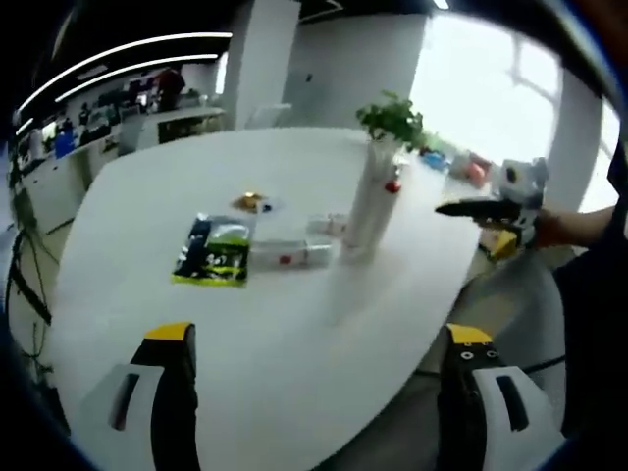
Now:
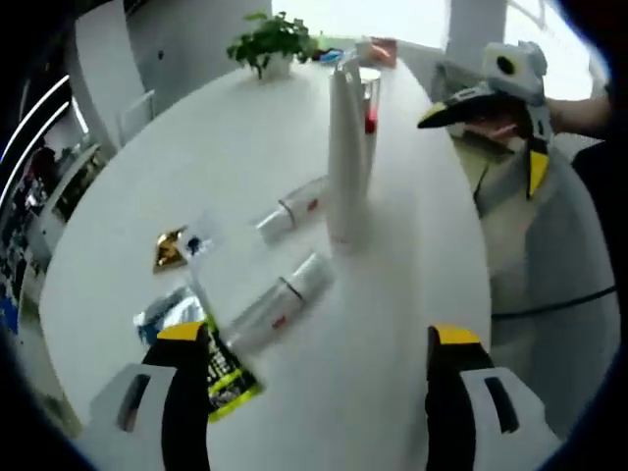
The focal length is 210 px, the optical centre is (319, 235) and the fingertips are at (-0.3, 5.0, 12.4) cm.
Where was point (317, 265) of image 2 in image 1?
[327, 251]
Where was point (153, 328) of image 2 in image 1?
[209, 224]
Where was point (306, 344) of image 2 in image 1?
[289, 283]
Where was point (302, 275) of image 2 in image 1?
[316, 249]
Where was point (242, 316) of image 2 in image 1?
[266, 243]
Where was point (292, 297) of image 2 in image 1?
[302, 252]
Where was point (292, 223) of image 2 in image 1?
[328, 229]
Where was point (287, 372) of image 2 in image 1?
[267, 290]
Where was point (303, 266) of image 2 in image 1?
[319, 246]
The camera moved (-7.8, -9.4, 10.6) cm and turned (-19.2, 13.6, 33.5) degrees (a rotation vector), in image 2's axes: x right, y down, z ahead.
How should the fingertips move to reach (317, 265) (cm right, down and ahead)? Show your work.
Match in image 1: (327, 251)
Lens distortion: small
Without the rotation = (327, 251) rotated by (19.2, -13.6, -33.5) degrees = (265, 190)
Parallax in y = 190 - 265 = -75 px
Pixels from centre = 190 - 235 = -45 px
Depth = (focal length * move down - pixels from centre * move ahead) / parallax = (210 * (-9.4) - (-45) * 10.6) / (-75) = (-1974 - (-477)) / (-75) = -1497 / (-75) = 20.0 cm
Right of the camera = (x - centre x) * depth / focal length = (317 - 319) * 20.0 / 210 = -0.2 cm
Down from the camera = (y - centre y) * depth / focal length = (265 - 235) * 20.0 / 210 = 2.9 cm
Offset = (right, down, depth) - fingertips = (-0.2, 2.9, 20.0) - (-0.3, 5.0, 12.4) = (0.1, -2.1, 7.6) cm
Would closing now pinch that exact spot? no
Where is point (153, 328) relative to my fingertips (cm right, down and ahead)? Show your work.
Match in image 1: (209, 224)
Lens distortion: too large to triangulate
Depth by eye ≈ 17.3 cm
Right of the camera ≈ -19.9 cm
Down from the camera ≈ 11.2 cm
Offset = (right, down, depth) - fingertips = (-19.9, 11.2, 17.3) - (-0.3, 5.0, 12.4) = (-19.6, 6.2, 4.9) cm
Would closing now pinch that exact spot? no
